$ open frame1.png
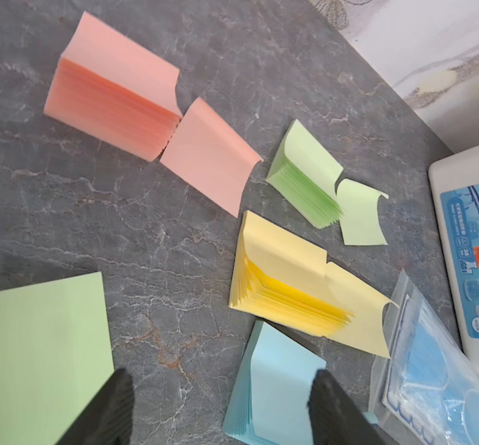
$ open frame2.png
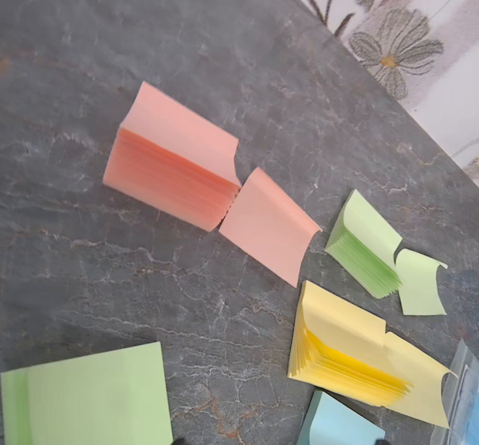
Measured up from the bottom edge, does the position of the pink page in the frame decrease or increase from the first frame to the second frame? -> decrease
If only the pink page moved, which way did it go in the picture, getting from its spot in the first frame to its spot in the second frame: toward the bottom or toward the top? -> toward the bottom
